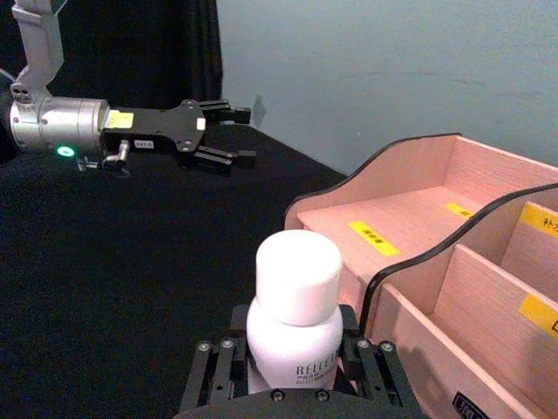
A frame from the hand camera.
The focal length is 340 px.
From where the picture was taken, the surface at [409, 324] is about nineteen centimetres away.
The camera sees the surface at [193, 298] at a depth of thirty-two centimetres.
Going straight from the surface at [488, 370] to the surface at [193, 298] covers twenty-four centimetres.
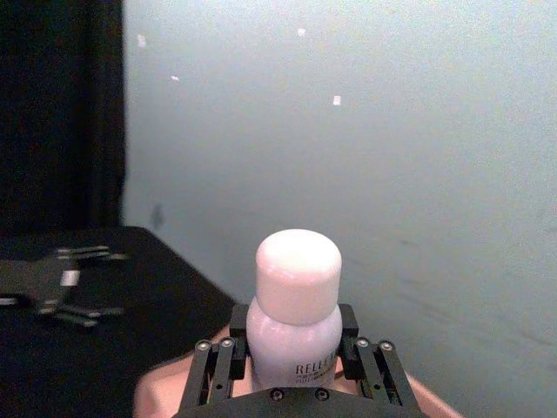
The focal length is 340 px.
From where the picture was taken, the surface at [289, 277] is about twelve centimetres away.
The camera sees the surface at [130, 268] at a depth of sixty-eight centimetres.
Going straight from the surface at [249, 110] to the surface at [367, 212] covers twenty-seven centimetres.
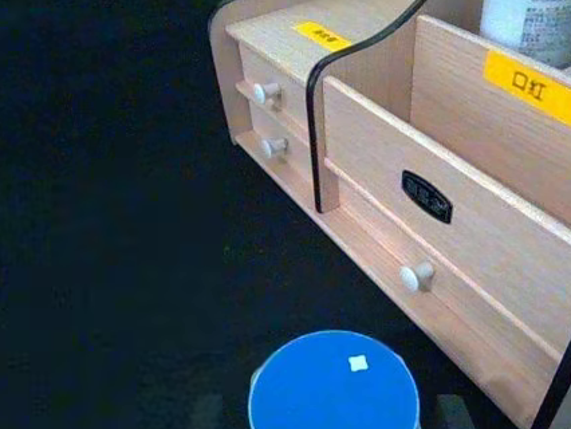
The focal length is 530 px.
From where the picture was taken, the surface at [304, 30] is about thirty-two centimetres away.
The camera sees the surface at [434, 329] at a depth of twenty-four centimetres.
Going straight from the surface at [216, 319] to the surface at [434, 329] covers eleven centimetres.
